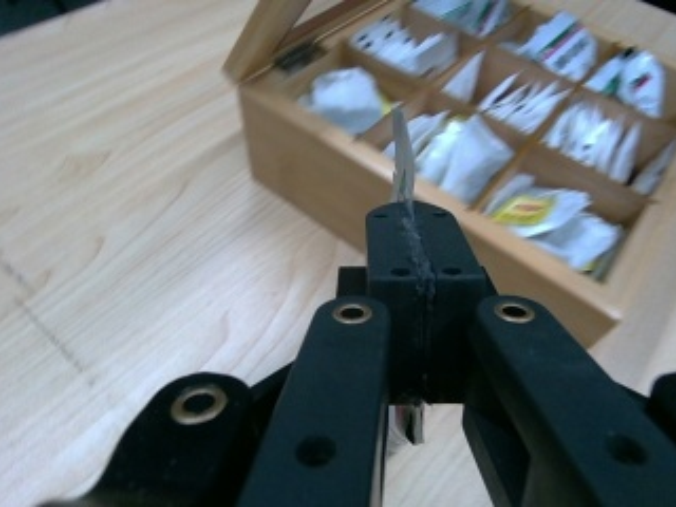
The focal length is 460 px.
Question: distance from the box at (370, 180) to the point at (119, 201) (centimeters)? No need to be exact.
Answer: roughly 17 centimetres

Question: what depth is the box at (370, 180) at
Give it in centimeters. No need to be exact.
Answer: roughly 23 centimetres

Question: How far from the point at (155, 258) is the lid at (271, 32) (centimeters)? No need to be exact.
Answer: roughly 15 centimetres

